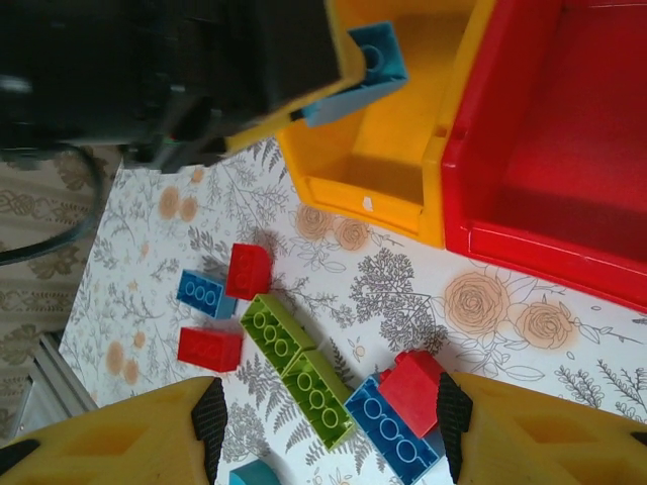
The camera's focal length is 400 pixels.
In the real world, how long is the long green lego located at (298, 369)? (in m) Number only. 0.063
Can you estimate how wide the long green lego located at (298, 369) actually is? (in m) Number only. 0.038
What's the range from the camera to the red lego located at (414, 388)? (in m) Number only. 0.236
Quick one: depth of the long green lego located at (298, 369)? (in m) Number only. 0.302
